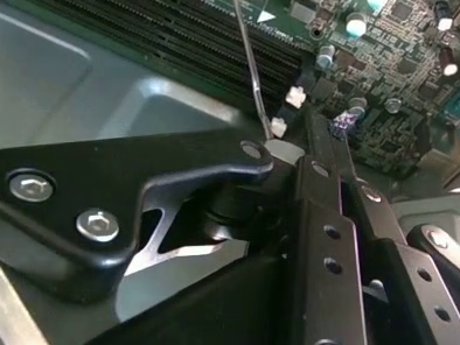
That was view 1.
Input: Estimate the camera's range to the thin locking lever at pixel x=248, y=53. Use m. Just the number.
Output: 0.207
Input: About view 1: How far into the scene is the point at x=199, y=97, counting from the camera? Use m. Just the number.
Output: 0.240
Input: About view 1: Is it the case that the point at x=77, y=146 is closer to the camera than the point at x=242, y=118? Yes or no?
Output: yes
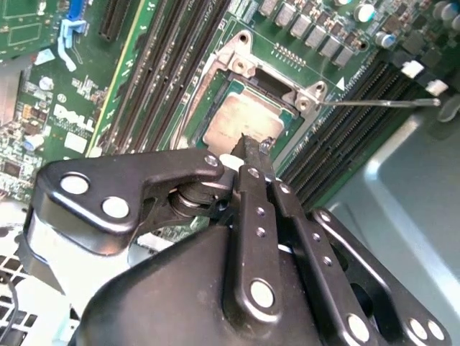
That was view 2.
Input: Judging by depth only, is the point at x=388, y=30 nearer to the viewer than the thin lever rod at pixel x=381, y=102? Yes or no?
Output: no
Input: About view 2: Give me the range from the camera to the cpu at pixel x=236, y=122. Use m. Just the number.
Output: 0.180
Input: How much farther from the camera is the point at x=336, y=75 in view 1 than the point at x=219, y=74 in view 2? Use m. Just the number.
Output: 0.040
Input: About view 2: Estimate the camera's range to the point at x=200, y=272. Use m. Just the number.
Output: 0.067
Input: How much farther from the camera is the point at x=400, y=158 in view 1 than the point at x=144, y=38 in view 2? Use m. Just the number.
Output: 0.081
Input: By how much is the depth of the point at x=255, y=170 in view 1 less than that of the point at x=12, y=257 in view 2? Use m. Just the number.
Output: 0.143
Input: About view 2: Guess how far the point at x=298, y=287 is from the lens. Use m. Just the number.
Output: 0.078
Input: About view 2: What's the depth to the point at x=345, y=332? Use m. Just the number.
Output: 0.063
